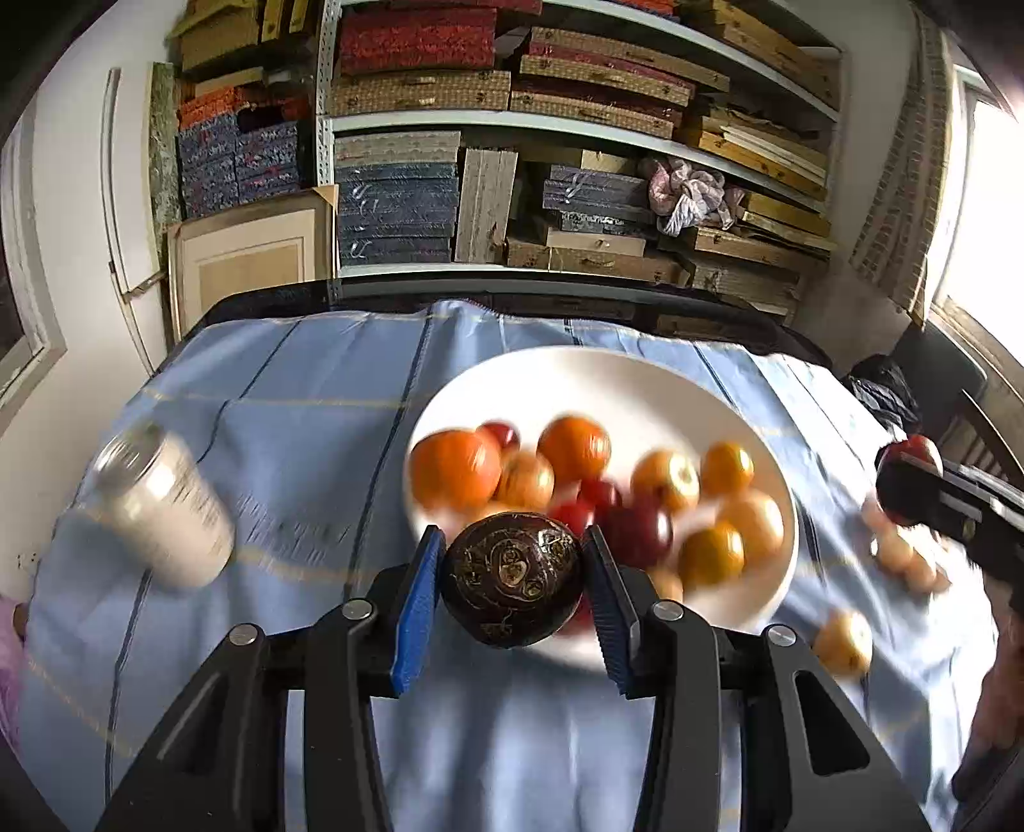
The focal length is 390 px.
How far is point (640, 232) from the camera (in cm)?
117.3
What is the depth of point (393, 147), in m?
0.922
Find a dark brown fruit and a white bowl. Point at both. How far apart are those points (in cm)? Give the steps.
Dark brown fruit: at (513, 570), depth: about 10.0 cm
White bowl: at (645, 406), depth: about 31.6 cm
Difference across the image: about 12.6 cm
Depth difference = 31.6 - 10.0 = 21.6 cm
Straight-line distance = sqrt(difference across the image^2 + depth difference^2) = sqrt(12.6^2 + 21.6^2) = 25.0 cm
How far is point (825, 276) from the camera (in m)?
1.161
